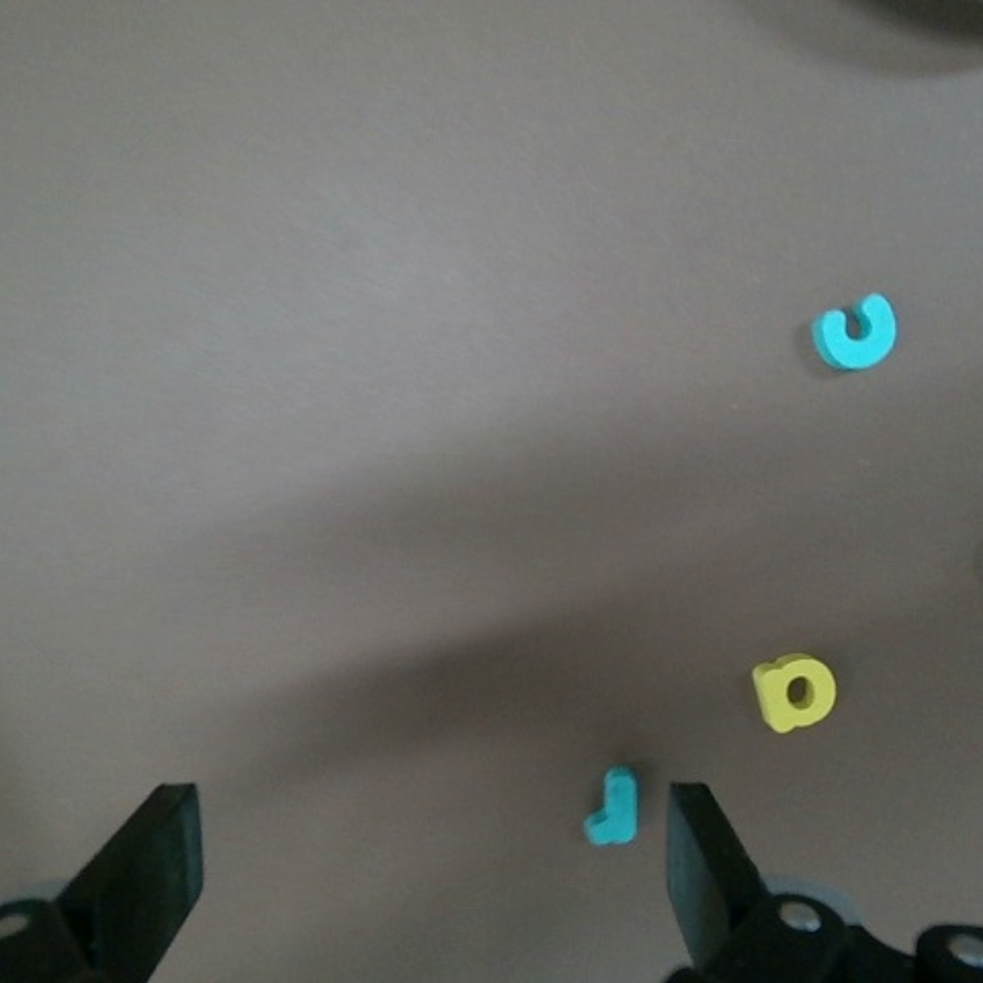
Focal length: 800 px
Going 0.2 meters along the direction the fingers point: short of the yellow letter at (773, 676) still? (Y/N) N
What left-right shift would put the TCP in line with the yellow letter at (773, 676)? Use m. right 0.110 meters
